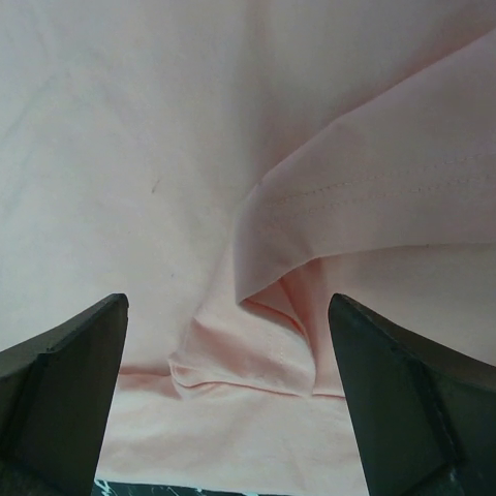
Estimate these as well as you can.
(1) How far must you still advance to be level with the cloth located at <86, 144>?
(a) 1.8 in
(b) 0.5 in
(c) 3.7 in
(d) 0.9 in
Solution: (c)
(2) How far must the arm move sideways so the gripper is aligned with the cloth located at <86, 144>?
(a) 2.8 in left
(b) 2.8 in right
Solution: (a)
